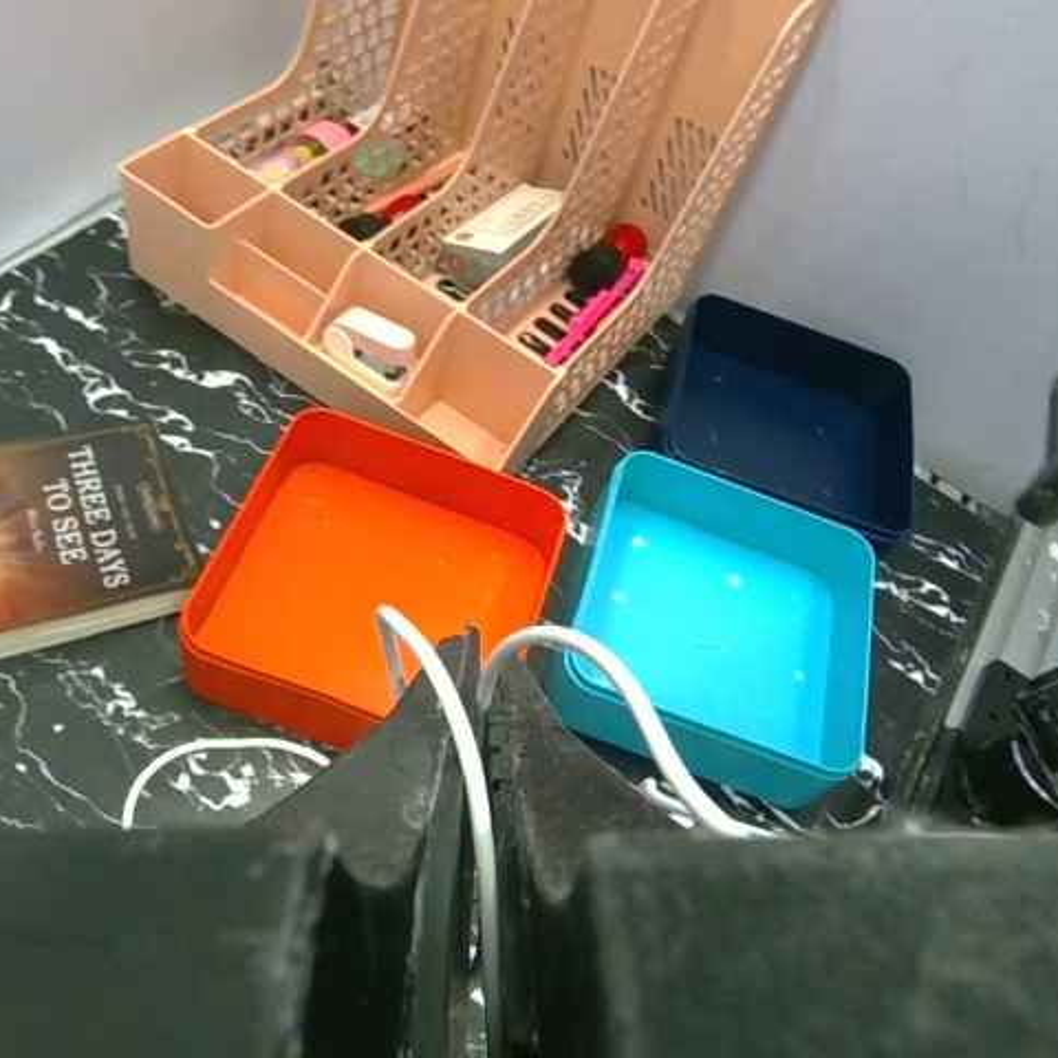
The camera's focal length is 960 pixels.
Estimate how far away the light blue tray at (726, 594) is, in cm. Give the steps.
Real size ~ 18.8 cm
Edges: (584, 582), (867, 682)
Size in the image = sqrt((867 - 584)**2 + (682 - 582)**2) = 300 px
Distance = focal length * real size / size in the image = 960 * 18.8 / 300 = 60.2 cm
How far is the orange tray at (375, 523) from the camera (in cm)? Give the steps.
Real size ~ 19.7 cm
Edges: (312, 738), (427, 446)
Size in the image = sqrt((427 - 312)**2 + (738 - 446)**2) = 314 px
Distance = focal length * real size / size in the image = 960 * 19.7 / 314 = 60.2 cm
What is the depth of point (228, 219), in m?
0.633
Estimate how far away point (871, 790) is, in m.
0.609
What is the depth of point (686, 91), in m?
0.711
